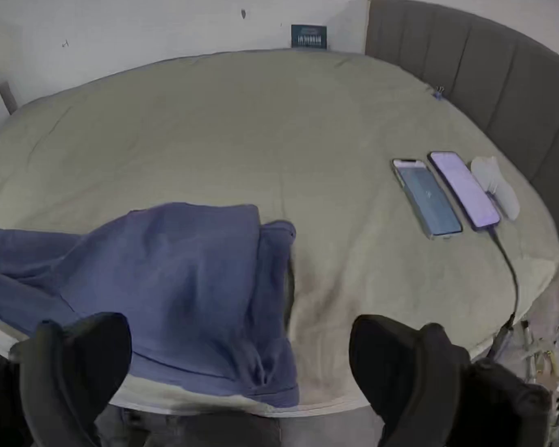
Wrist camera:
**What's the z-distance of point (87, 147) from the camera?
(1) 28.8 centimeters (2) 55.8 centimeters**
(1)

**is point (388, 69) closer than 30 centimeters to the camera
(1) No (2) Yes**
(1)

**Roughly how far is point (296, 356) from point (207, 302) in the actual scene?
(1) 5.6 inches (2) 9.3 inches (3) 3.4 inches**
(3)

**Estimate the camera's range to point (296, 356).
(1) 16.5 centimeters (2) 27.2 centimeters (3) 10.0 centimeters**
(1)

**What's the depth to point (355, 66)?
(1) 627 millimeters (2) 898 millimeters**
(1)

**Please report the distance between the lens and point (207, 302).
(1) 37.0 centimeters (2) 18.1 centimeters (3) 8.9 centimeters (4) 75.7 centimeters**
(2)

